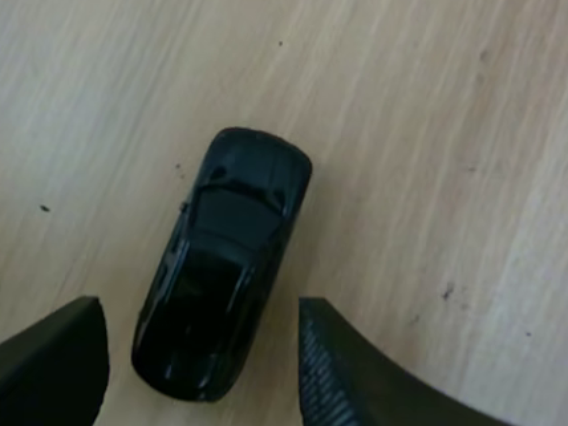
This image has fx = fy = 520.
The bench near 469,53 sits 0.142 m from the camera.
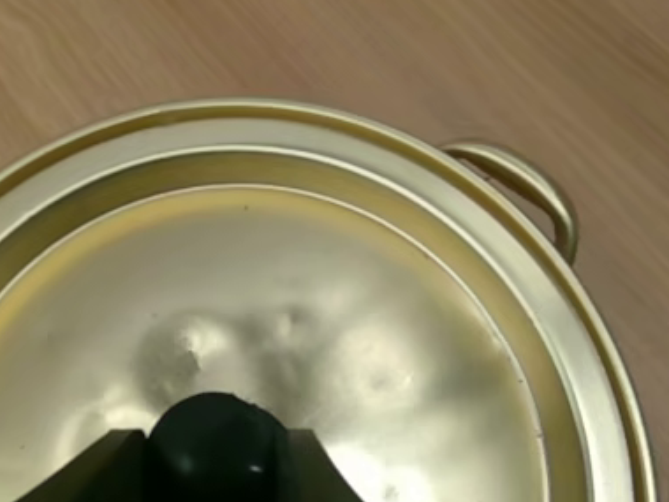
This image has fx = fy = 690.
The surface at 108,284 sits 0.158 m from the camera.
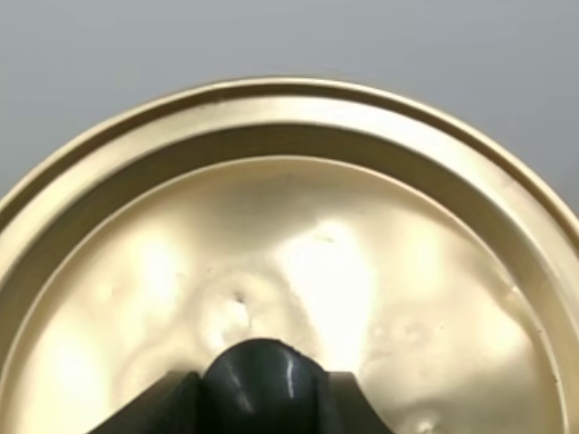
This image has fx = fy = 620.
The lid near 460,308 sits 0.153 m from the camera.
